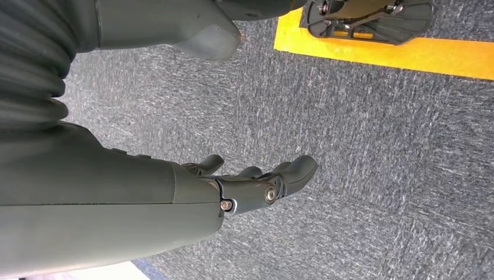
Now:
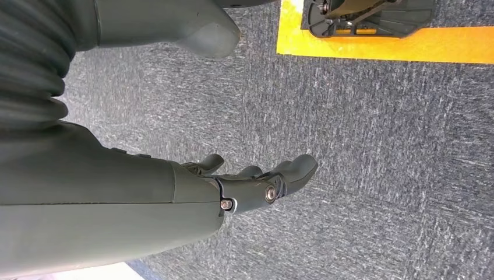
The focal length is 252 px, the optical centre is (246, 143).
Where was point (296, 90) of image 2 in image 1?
[290, 88]
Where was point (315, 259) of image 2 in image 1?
[297, 252]
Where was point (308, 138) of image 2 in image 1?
[299, 136]
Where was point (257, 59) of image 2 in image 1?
[254, 53]
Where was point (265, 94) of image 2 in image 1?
[259, 89]
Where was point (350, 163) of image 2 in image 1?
[337, 163]
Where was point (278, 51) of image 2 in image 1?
[275, 47]
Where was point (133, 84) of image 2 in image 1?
[128, 68]
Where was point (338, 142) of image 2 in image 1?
[327, 141]
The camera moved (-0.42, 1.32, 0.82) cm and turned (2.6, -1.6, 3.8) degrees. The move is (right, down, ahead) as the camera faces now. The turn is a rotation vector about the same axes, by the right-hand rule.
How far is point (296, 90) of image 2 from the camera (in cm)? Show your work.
In image 1: (290, 88)
Lens distortion: small
Corrected for the turn = (290, 88) rotated by (-2.6, 1.6, -3.8) degrees = (293, 97)
Disparity in y = 97 - 90 = 7 px, too small to triangulate
Estimated depth ~ 59.6 cm
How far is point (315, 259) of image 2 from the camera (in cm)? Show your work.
In image 1: (297, 252)
Lens distortion: small
Corrected for the turn = (297, 252) rotated by (-2.6, 1.6, -3.8) degrees = (313, 263)
Disparity in y = 263 - 259 = 4 px, too small to triangulate
Estimated depth ~ 66.9 cm
